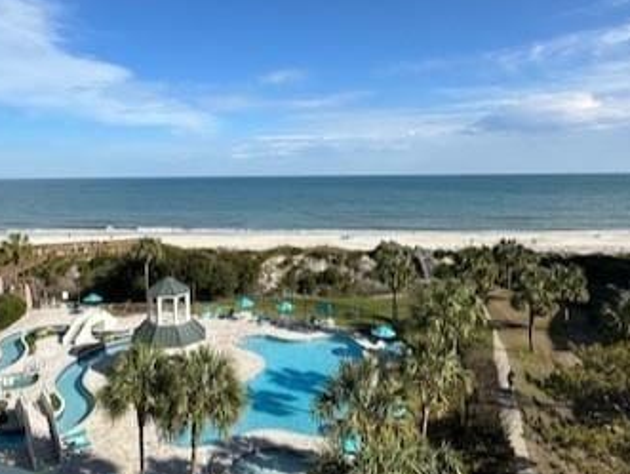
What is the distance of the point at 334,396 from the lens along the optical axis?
16.5 m

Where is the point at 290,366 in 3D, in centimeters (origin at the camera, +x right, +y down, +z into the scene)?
(-136, 622, 2875)

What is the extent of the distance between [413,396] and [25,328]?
24.2 m

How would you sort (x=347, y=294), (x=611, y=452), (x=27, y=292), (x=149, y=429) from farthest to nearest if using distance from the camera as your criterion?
(x=347, y=294)
(x=27, y=292)
(x=149, y=429)
(x=611, y=452)

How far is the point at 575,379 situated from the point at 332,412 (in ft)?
20.8

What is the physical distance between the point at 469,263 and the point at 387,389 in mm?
26362

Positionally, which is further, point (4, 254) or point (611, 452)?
point (4, 254)

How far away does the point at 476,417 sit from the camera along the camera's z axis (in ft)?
71.2

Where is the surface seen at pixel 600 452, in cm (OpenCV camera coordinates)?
(617, 470, 1408)

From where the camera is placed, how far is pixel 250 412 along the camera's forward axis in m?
23.4

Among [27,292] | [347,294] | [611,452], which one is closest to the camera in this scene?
[611,452]

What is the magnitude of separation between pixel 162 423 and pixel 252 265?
95.2ft

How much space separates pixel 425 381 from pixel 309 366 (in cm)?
1187

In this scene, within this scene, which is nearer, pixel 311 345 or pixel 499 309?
pixel 311 345

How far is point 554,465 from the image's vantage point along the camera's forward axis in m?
16.4

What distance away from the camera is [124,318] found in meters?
36.4

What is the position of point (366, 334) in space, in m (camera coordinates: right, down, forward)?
(2.64, 5.33, 33.38)

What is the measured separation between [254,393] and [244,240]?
1927 inches

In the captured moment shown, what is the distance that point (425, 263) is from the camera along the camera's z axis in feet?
156

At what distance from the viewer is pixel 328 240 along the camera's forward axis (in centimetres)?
7463

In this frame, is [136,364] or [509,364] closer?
[136,364]

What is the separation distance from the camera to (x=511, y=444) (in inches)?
777

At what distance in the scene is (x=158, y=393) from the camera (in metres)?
15.0
